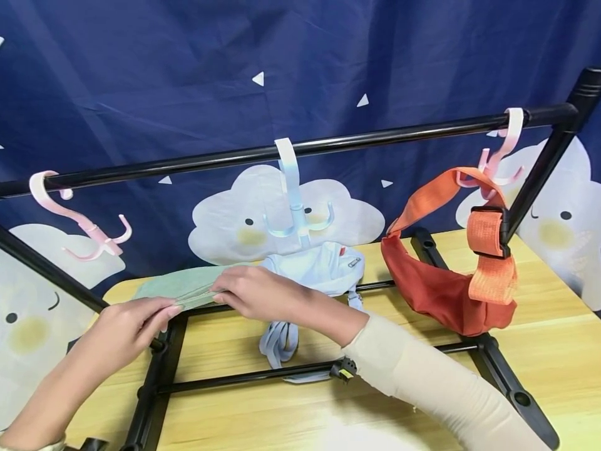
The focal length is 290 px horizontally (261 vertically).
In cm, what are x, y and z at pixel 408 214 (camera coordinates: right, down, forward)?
(16.2, -1.8, 43.2)

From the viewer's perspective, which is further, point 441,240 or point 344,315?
point 441,240

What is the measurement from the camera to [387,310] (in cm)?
58.0

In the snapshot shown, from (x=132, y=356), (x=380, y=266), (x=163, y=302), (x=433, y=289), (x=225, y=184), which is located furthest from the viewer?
(x=380, y=266)

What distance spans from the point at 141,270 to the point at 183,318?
234 millimetres

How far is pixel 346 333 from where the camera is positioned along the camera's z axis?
1.203 feet

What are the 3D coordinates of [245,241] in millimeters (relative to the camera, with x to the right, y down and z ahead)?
(-128, 41, 694)

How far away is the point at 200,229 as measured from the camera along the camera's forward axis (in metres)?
0.671

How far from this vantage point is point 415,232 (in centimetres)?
68.0

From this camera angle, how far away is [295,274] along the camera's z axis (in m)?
0.612

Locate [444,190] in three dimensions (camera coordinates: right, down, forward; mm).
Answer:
(183, -49, 367)

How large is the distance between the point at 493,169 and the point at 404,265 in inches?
9.95

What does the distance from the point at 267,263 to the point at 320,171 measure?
261 mm

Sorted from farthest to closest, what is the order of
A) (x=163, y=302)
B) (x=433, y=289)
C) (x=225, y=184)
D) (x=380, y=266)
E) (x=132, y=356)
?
(x=380, y=266)
(x=225, y=184)
(x=433, y=289)
(x=163, y=302)
(x=132, y=356)

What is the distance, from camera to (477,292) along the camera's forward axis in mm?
323

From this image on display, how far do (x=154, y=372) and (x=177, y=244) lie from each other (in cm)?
30.2

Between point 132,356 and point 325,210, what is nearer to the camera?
point 132,356

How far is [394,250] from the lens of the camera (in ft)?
1.757

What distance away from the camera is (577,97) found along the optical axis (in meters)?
0.253

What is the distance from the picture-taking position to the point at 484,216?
1.045ft

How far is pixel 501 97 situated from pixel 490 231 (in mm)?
343

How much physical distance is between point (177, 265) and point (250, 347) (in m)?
0.327
